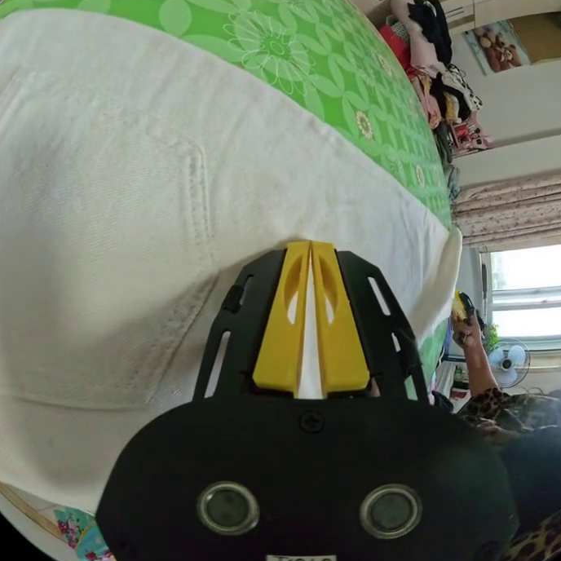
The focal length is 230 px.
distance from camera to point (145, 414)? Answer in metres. roughly 0.111m
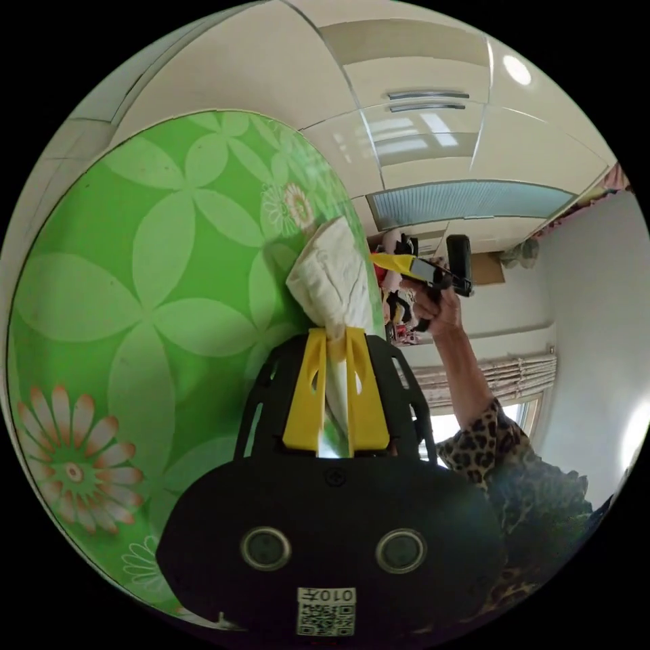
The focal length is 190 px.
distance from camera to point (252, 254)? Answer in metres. roughly 0.135m
